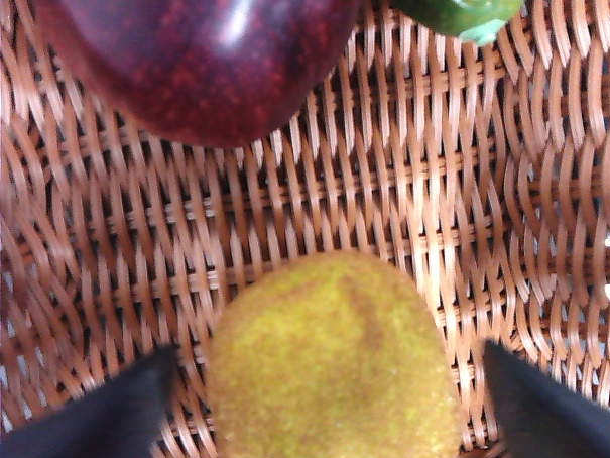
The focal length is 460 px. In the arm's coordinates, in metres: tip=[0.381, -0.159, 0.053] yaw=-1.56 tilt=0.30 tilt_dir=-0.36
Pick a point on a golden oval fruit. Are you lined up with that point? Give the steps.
Golden oval fruit: at (333, 374)
Going straight down, the gripper lands at: (334, 352)
Gap right in the picture ≈ -0.003 m
Gap up in the picture ≈ 0.005 m, after correcting for the viewing angle (in raw pixels, the point is below the landing spot)
Picture right, in the arm's axes = (cos(yaw), sin(yaw)) = (cos(-1.56), sin(-1.56)) = (0.011, -1.000)
Picture up, in the arm's axes = (-sin(yaw), cos(yaw)) = (1.000, 0.011)
Move = gap right × picture right + gap up × picture up = -0.003 × (0.011, -1.000) + 0.005 × (1.000, 0.011) = (0.005, 0.003) m
Target = tip + move = (0.381, -0.159) + (0.005, 0.003) = (0.386, -0.156) m
Length of the move = √(0.005² + 0.003²) = 0.006 m
Lined up (within 0.02 m)? 0.006 < 0.02, so yes
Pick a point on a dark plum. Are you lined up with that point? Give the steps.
Dark plum: at (203, 61)
Going straight down, the gripper lands at: (334, 352)
Gap right in the picture ≈ -0.025 m
Gap up in the picture ≈ 0.063 m
Picture right, in the arm's axes = (cos(yaw), sin(yaw)) = (cos(-1.56), sin(-1.56)) = (0.011, -1.000)
Picture up, in the arm's axes = (-sin(yaw), cos(yaw)) = (1.000, 0.011)
Move = gap right × picture right + gap up × picture up = -0.025 × (0.011, -1.000) + 0.063 × (1.000, 0.011) = (0.063, 0.026) m
Target = tip + move = (0.381, -0.159) + (0.063, 0.026) = (0.444, -0.133) m
Length of the move = √(0.063² + 0.026²) = 0.068 m
Lined up (within 0.02 m)? 0.068 ≥ 0.02, so no
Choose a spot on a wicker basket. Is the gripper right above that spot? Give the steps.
Wicker basket: at (454, 202)
Going straight down, the gripper lands at: (334, 352)
Gap right in the picture ≈ 0.039 m
Gap up in the picture ≈ 0.040 m
Picture right, in the arm's axes = (cos(yaw), sin(yaw)) = (cos(-1.56), sin(-1.56)) = (0.011, -1.000)
Picture up, in the arm's axes = (-sin(yaw), cos(yaw)) = (1.000, 0.011)
Move = gap right × picture right + gap up × picture up = 0.039 × (0.011, -1.000) + 0.040 × (1.000, 0.011) = (0.040, -0.039) m
Target = tip + move = (0.381, -0.159) + (0.040, -0.039) = (0.421, -0.198) m
Length of the move = √(0.040² + (-0.039)²) = 0.056 m
Lined up (within 0.02 m)? 0.056 ≥ 0.02, so no
